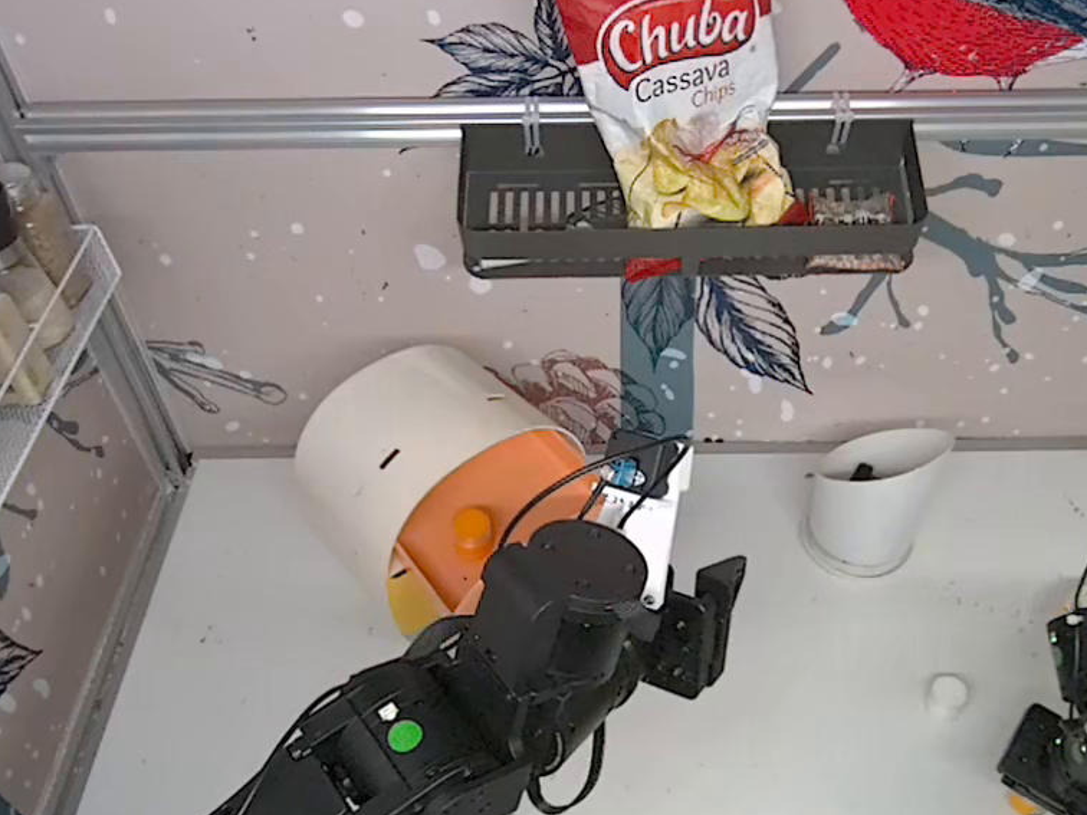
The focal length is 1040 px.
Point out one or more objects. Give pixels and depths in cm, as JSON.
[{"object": "white ceramic utensil cup", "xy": [864, 495], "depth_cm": 105.4}]
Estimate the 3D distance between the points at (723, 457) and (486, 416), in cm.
37.4
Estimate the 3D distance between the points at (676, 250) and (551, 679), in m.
0.528
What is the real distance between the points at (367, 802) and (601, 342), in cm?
81.1
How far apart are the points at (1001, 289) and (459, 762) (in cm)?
93.0
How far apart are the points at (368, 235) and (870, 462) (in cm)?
57.2
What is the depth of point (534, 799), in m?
0.537
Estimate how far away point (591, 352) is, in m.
1.187
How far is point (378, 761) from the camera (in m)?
0.454
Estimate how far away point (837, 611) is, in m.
1.085
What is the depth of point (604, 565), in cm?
47.2
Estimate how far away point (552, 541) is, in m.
0.477
